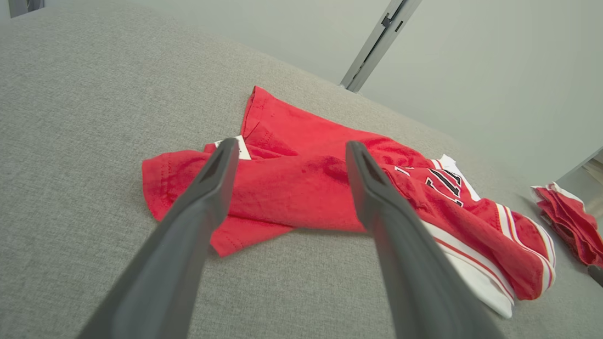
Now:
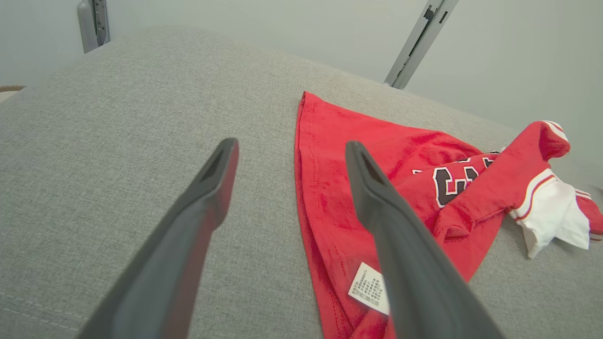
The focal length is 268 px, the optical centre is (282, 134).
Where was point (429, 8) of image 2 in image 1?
[387, 16]
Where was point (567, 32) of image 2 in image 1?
[505, 51]
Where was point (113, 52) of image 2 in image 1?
[35, 23]
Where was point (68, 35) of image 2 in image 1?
out of view
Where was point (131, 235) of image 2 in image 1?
[27, 242]
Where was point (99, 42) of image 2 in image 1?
[30, 9]
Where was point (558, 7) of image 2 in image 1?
[500, 28]
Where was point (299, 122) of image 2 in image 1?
[246, 118]
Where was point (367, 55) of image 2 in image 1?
[325, 55]
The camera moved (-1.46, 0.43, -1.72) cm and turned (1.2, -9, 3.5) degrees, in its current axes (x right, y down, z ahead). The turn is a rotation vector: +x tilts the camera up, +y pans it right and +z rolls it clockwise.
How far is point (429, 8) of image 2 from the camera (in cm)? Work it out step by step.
Match in image 1: (387, 16)
Lens distortion: small
Corrected for the turn = (387, 16) rotated by (-1.2, 9, -3.5) degrees = (430, 6)
Shift in y = 6 - 8 = -2 px, too small to triangulate
Depth ~ 77.0 cm
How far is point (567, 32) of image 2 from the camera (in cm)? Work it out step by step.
Match in image 1: (505, 51)
Lens distortion: too large to triangulate
Depth ~ 74.0 cm
